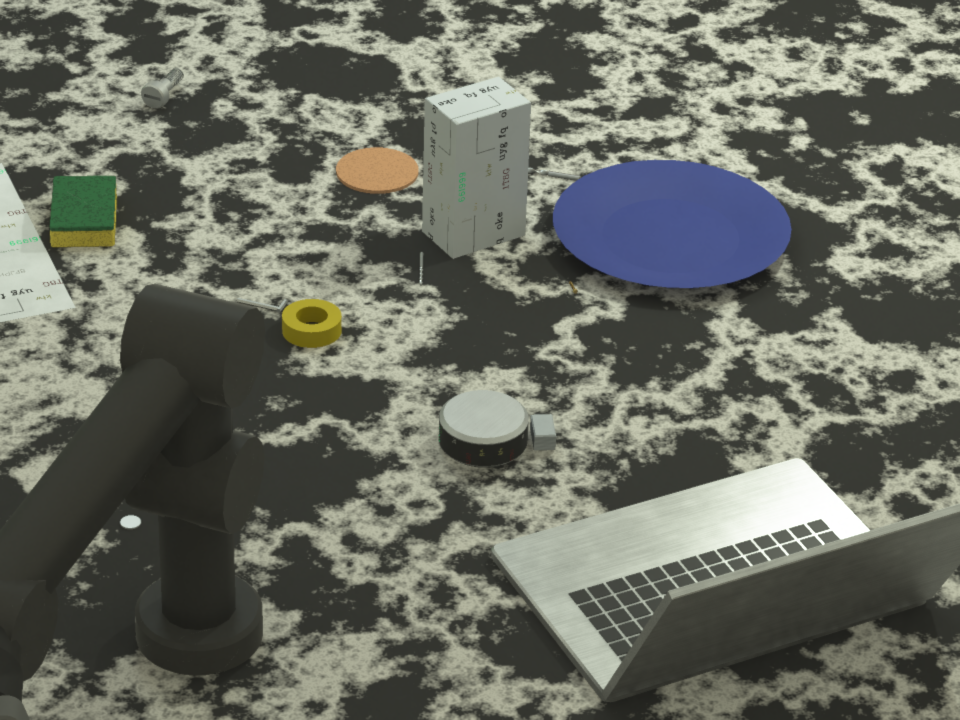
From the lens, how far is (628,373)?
2.939 metres

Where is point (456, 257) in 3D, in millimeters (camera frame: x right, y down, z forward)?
(-25, -107, 3100)

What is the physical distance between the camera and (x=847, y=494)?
2.789 meters

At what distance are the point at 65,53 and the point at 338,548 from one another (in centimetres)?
96.5

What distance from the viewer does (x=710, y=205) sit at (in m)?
3.191

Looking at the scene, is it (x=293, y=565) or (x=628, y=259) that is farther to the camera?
(x=628, y=259)

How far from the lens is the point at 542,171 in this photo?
3.239 metres

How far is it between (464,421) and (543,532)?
0.157 meters

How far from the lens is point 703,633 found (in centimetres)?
247.4

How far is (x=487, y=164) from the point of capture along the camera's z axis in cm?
305.7

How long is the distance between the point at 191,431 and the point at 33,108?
39.15 inches

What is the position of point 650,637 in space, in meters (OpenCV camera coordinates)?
(0.139, 0.226, 2.425)

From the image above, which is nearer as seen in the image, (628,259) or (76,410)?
(76,410)

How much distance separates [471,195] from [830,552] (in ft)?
2.573

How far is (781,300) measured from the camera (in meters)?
3.053

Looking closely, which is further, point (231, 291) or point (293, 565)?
point (231, 291)

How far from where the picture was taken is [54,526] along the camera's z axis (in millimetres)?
2360
